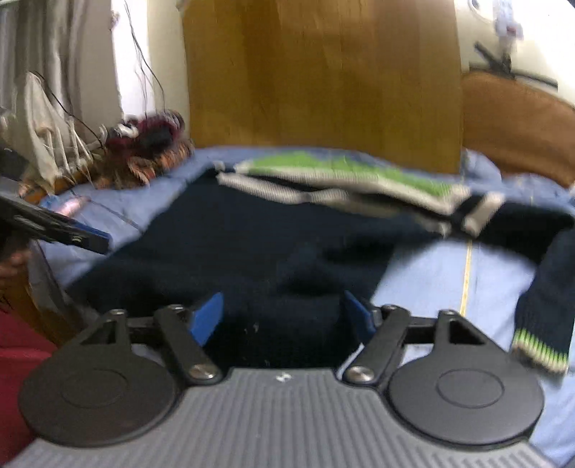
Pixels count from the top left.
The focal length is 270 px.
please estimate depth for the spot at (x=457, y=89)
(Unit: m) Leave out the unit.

0.375

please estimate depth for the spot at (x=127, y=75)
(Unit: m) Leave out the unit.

0.643

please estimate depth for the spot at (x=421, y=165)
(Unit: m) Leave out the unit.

0.485

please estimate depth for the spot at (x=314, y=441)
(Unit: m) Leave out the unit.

0.038

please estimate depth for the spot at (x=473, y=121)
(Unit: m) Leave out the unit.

0.384

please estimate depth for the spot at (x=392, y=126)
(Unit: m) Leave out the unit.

0.487

